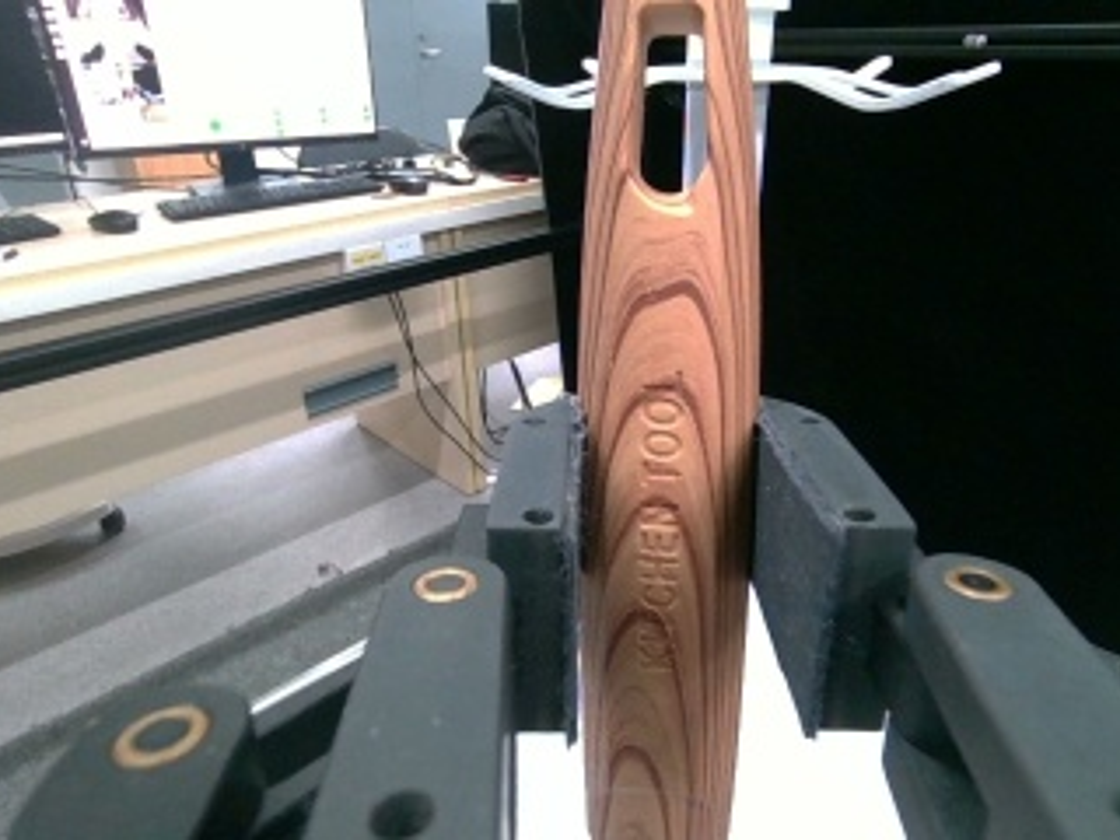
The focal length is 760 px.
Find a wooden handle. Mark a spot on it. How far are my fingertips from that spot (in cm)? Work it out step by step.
Where the fingertips would meet: pixel (649, 470), depth ≈ 11.4 cm
Wooden handle: pixel (670, 306), depth ≈ 9.3 cm
Ahead = object depth - fingertip depth = 9.3 - 11.4 = -2.1 cm
Right of the fingertips ≈ 0.1 cm
Down from the fingertips ≈ -2.2 cm
Total distance = √(ahead² + right² + down²) = √((-2.1)² + 0.1² + (-2.2)²) = 3.0 cm
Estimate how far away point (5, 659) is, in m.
1.423
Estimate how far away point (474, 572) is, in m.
0.072
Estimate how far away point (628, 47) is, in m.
0.092
